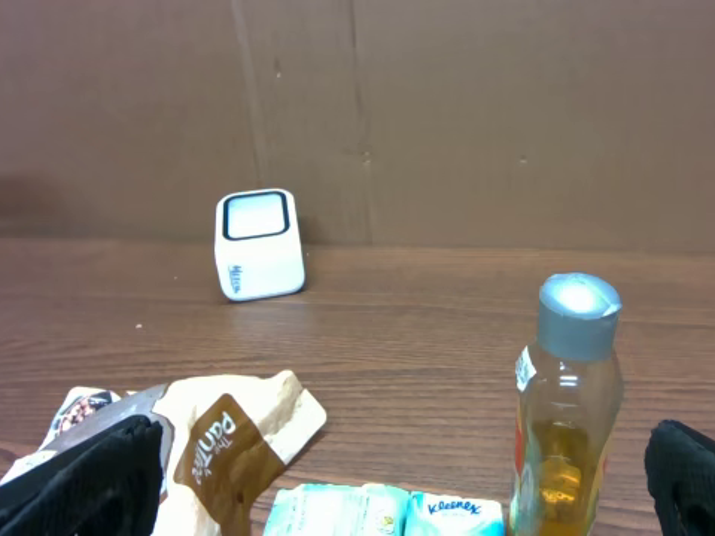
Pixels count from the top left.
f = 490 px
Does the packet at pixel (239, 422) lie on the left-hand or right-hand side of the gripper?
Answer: Left.
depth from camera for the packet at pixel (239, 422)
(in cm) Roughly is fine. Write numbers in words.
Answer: Thirty centimetres.
